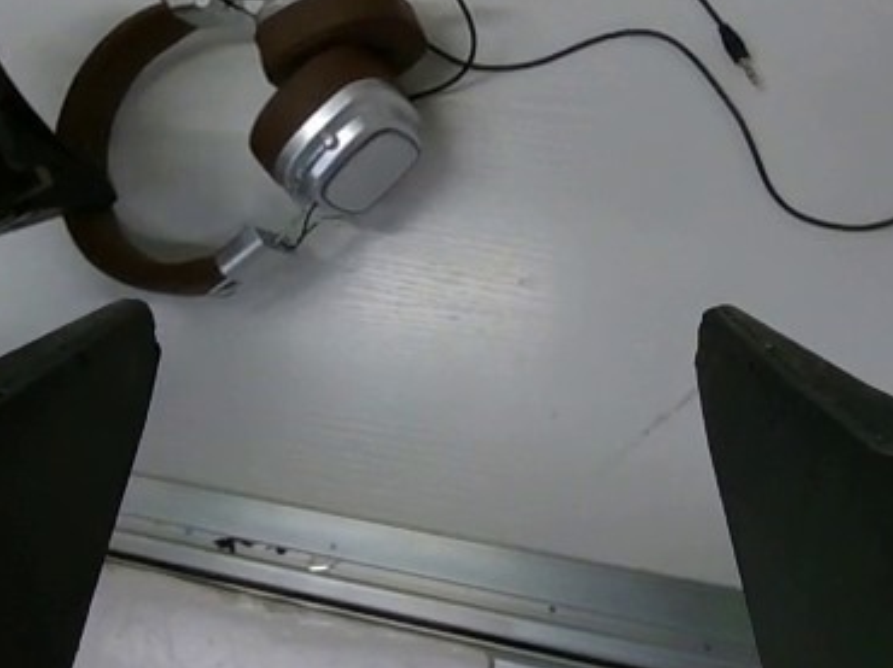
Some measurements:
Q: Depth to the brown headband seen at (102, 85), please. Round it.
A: 50 cm
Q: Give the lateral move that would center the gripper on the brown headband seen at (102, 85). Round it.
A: 19 cm left
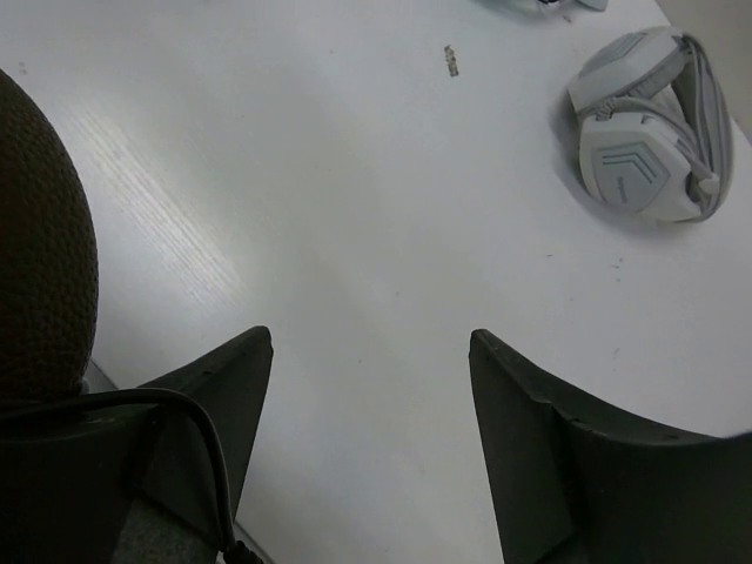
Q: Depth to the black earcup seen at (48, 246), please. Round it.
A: 7 cm
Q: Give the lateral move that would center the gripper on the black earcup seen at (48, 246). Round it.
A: 5 cm left
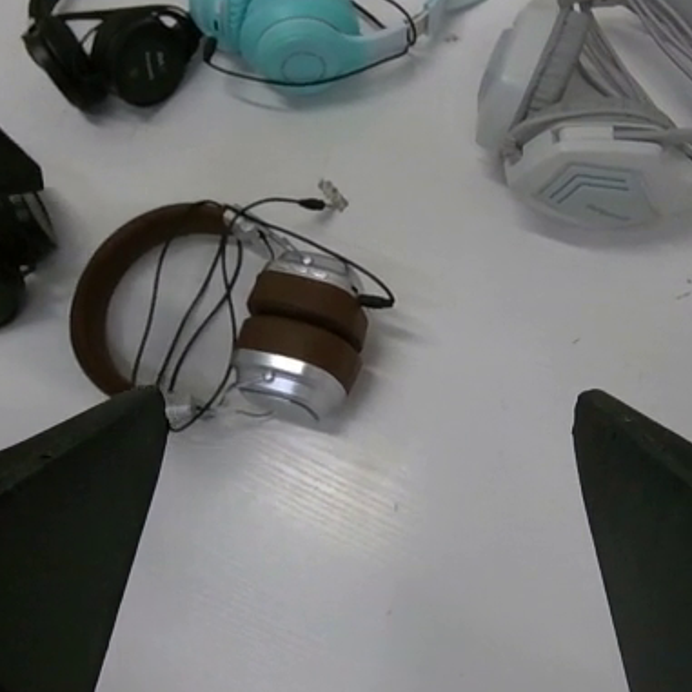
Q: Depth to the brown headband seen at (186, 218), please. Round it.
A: 51 cm
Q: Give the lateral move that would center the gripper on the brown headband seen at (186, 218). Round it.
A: 14 cm left
